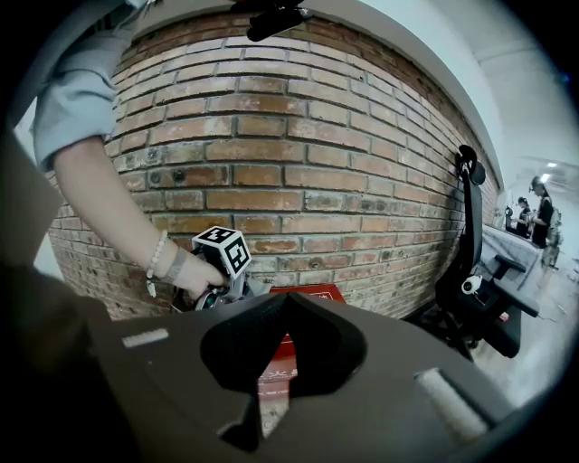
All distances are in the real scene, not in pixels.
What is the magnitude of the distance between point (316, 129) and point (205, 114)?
0.903ft

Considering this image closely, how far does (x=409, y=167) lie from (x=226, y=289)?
2.104 feet

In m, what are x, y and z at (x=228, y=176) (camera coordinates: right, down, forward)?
(-0.147, -0.120, 0.295)

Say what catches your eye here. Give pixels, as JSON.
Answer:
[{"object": "box", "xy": [307, 291]}]

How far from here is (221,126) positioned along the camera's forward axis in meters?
0.256

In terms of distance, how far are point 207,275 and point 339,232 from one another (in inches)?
13.60

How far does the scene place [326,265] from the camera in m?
0.411

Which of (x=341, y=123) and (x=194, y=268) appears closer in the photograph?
(x=194, y=268)

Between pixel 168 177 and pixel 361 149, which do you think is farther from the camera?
pixel 361 149

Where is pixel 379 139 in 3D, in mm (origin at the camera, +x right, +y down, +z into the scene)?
(268, -266, 327)

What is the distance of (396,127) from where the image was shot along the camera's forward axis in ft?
1.054

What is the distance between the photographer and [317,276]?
0.417 meters

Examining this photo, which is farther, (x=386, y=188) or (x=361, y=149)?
(x=386, y=188)

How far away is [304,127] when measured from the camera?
29.0 centimetres

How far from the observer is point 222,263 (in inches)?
8.23

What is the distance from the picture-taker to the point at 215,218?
1.034 feet

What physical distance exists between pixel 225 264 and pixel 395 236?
0.552 metres

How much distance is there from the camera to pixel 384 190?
14.78 inches
